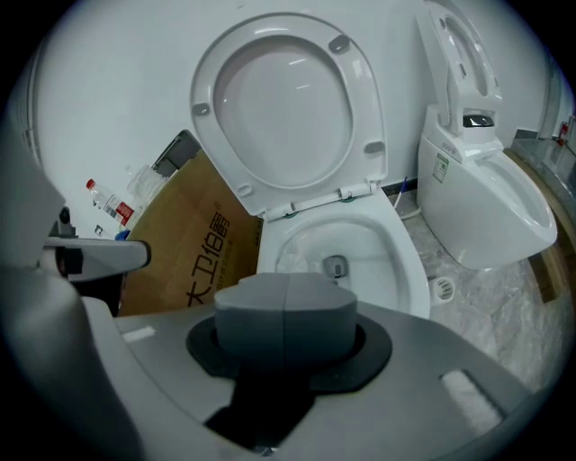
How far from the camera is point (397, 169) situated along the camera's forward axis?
0.574 m

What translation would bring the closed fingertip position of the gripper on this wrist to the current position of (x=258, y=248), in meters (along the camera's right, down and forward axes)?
(-0.151, 0.049, 0.560)

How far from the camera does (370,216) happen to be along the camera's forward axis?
0.950 feet

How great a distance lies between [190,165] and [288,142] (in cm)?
36.5

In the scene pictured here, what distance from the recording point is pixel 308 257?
42.4 cm

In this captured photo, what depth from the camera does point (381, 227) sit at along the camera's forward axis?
269mm

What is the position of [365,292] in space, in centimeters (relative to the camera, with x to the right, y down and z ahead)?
(20.3, 17.3, 31.8)

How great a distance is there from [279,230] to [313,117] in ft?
0.917

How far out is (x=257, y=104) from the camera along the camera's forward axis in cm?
19.3

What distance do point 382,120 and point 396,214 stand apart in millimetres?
197

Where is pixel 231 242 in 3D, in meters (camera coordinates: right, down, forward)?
(-0.227, 0.058, 0.500)

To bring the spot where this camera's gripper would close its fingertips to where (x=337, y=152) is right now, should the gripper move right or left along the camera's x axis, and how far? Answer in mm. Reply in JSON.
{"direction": "right", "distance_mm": 102}

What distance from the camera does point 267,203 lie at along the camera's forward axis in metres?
0.342

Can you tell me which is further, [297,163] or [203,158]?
[203,158]

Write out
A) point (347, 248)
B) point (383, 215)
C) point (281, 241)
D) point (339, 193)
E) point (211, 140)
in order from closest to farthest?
point (211, 140)
point (383, 215)
point (339, 193)
point (281, 241)
point (347, 248)

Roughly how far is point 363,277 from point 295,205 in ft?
0.921

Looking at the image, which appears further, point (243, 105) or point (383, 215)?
point (383, 215)

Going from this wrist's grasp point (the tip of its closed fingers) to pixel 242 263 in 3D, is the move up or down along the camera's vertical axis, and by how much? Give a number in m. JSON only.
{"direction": "down", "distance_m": 0.092}

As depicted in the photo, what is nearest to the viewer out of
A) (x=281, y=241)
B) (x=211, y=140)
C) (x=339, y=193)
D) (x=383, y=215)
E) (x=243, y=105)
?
(x=243, y=105)

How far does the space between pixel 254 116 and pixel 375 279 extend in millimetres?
451

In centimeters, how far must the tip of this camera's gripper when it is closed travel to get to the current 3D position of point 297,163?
25.5

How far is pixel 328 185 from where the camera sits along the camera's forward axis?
303 millimetres

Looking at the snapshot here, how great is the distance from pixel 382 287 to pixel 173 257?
522mm

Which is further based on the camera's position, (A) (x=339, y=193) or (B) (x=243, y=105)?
(A) (x=339, y=193)

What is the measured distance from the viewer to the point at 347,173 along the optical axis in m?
0.273

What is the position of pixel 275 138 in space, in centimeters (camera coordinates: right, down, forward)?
(-2.8, -17.7, 23.9)

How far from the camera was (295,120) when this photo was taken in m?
0.213
